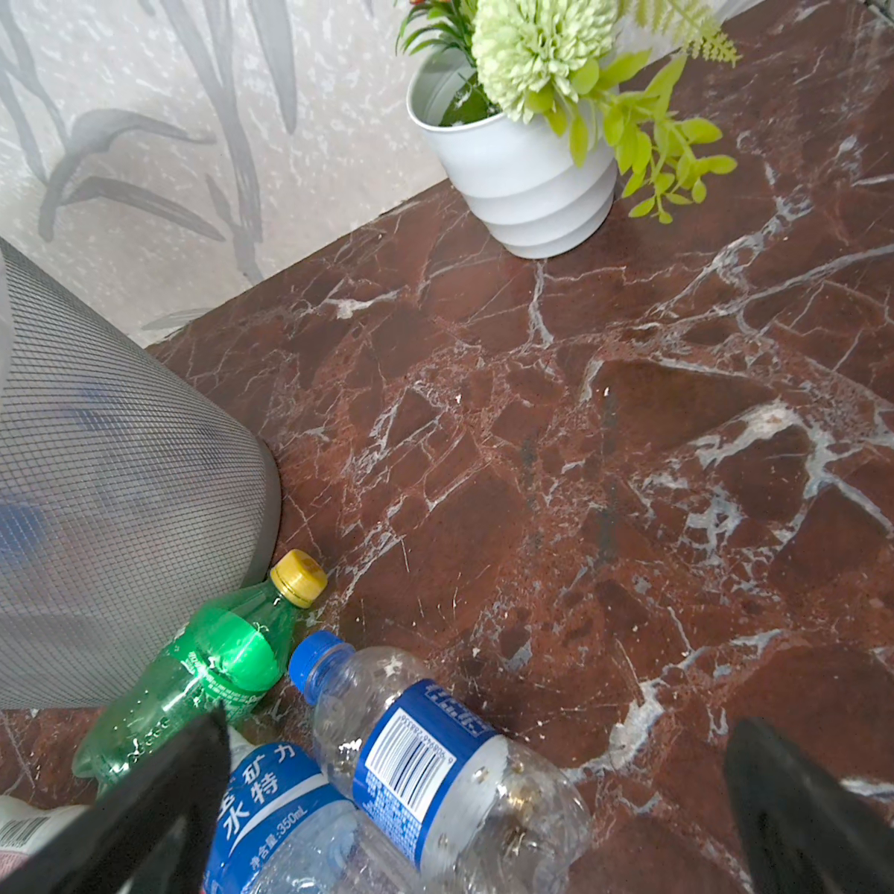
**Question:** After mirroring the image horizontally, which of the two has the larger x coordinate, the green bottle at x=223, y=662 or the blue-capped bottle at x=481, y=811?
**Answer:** the green bottle

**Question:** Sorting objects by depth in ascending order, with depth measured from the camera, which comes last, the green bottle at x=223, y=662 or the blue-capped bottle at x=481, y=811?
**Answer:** the green bottle

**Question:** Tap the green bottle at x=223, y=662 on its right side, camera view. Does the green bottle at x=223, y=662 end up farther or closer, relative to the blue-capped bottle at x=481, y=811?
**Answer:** farther

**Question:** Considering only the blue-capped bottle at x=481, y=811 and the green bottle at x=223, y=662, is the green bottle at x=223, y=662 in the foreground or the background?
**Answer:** the background

